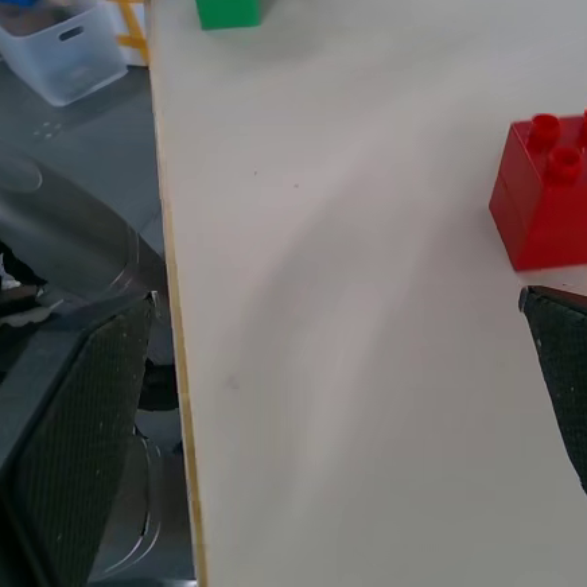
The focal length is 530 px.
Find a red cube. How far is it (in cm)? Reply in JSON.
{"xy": [572, 179], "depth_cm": 14.9}
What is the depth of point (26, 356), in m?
0.070
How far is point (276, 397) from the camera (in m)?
0.157
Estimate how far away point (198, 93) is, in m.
0.253
